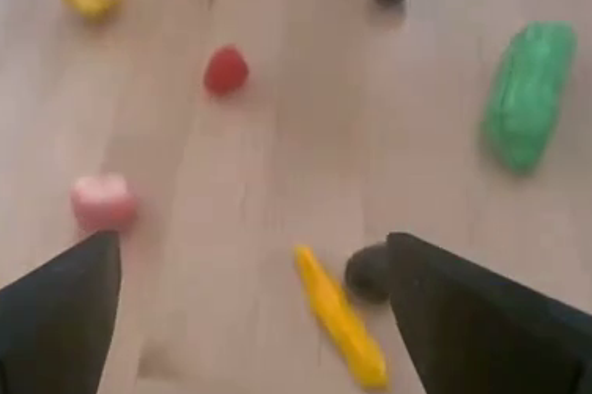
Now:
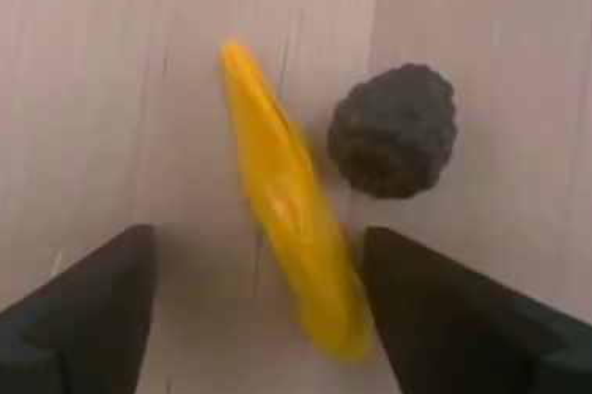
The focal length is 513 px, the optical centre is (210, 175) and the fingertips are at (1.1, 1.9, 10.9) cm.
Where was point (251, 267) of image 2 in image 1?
[316, 348]
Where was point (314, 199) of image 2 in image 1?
[346, 308]
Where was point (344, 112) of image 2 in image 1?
[352, 261]
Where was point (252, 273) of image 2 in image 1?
[317, 352]
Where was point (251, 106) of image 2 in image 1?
[310, 268]
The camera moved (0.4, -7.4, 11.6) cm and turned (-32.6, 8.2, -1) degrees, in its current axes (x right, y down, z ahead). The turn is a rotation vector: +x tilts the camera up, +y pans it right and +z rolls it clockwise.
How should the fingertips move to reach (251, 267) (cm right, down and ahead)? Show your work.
In image 1: (316, 348)
Lens distortion: small
With the camera's turn undone = (316, 348) rotated by (32.6, -8.2, 1) degrees = (237, 48)
Disparity in y = 48 - 267 = -219 px
Pixels from centre = 48 - 175 = -127 px
Depth = (focal length · move down - pixels from centre · move ahead) / disparity = (513 · (-7.4) - (-127) · 11.6) / (-219) = (-3796.2 - (-1473.2)) / (-219) = -2323 / (-219) = 10.6 cm
Right of the camera = (x - centre x) · depth / focal length = (251 - 210) · 10.6 / 513 = 0.8 cm
Down from the camera = (y - centre y) · depth / focal length = (267 - 175) · 10.6 / 513 = 1.9 cm
From the fingertips = (right, down, depth) - fingertips = (0.8, 1.9, 10.6) - (1.1, 1.9, 10.9) = (-0.3, 0.0, -0.3) cm
Between the fingers? yes
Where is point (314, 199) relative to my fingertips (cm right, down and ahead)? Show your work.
In image 1: (346, 308)
Lens distortion: small
With the camera's turn undone = (346, 308) rotated by (32.6, -8.2, 1) degrees = (270, 9)
Disparity in y = 9 - 199 = -190 px
Pixels from centre = 9 - 175 = -166 px
Depth = (focal length · move down - pixels from centre · move ahead) / disparity = (513 · (-7.4) - (-166) · 11.6) / (-190) = (-3796.2 - (-1925.6)) / (-190) = -1870.6 / (-190) = 9.8 cm
Right of the camera = (x - centre x) · depth / focal length = (314 - 210) · 9.8 / 513 = 2.0 cm
Down from the camera = (y - centre y) · depth / focal length = (199 - 175) · 9.8 / 513 = 0.5 cm
From the fingertips = (right, down, depth) - fingertips = (2.0, 0.5, 9.8) - (1.1, 1.9, 10.9) = (0.9, -1.4, -1.1) cm
Between the fingers? maybe
